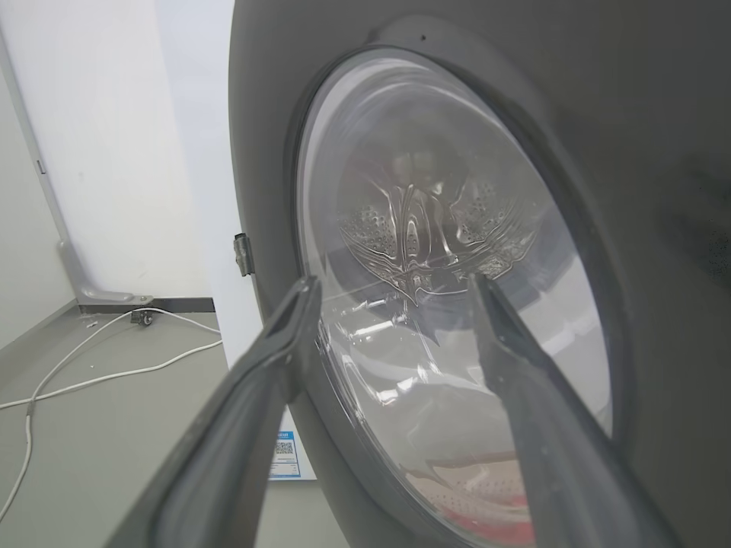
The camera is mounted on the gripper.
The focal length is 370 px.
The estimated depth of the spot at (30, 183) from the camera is 1000 millimeters.
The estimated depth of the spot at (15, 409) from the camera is 881 millimeters.
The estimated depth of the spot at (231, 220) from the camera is 439 millimeters.
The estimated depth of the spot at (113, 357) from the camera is 1036 millimeters.
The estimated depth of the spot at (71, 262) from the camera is 1129 millimeters.
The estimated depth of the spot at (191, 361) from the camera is 1002 millimeters.
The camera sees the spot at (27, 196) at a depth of 991 millimeters.
